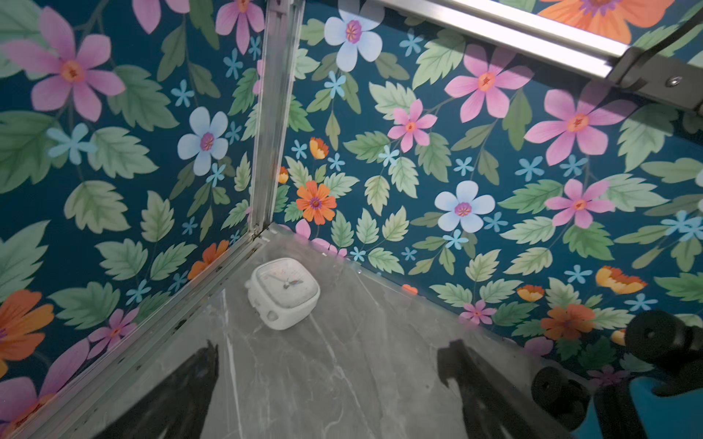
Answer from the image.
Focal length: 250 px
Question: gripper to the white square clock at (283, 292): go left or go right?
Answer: left

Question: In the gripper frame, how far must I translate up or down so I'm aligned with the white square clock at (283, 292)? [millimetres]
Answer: down by 158

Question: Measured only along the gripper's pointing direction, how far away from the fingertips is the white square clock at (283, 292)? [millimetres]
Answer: 216

